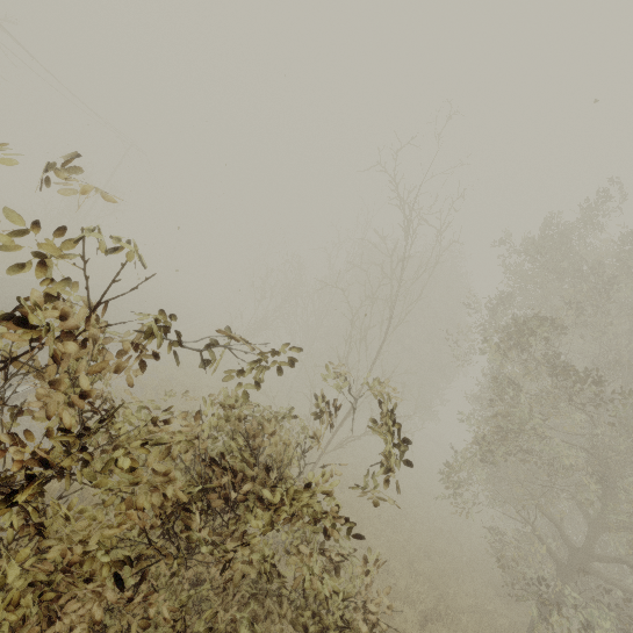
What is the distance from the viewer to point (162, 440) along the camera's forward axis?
3108 millimetres

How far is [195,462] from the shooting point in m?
5.45

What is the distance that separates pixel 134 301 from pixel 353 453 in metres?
20.6

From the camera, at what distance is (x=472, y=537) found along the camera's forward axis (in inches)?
793

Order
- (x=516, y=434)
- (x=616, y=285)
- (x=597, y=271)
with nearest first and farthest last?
(x=516, y=434), (x=616, y=285), (x=597, y=271)

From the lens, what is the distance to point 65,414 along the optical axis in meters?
2.05

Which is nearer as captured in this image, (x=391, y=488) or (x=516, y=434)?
(x=516, y=434)

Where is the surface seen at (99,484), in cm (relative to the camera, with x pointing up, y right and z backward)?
(-106, -137, -244)

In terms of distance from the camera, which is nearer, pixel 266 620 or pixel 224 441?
pixel 224 441

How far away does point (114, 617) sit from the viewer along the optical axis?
4.59 metres

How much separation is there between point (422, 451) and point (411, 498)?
17.8 m

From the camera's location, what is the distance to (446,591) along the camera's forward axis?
13.1 metres

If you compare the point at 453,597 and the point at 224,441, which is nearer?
the point at 224,441

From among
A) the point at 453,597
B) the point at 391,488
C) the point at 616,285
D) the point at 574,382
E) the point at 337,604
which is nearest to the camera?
the point at 337,604

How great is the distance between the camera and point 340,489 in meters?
17.2

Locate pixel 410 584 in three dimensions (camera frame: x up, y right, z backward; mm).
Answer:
(-8590, 3040, -12274)

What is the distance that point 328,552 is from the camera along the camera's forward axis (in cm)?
442

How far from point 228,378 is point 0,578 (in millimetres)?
1823

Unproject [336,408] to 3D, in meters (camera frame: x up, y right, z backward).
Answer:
(-1.02, 0.23, -4.22)

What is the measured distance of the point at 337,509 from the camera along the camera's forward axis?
3.35 metres

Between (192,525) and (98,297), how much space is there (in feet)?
84.8
